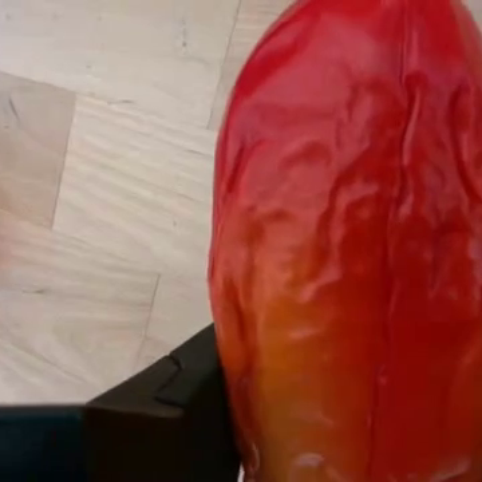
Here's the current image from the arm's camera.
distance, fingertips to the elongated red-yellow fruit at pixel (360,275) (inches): 2.0
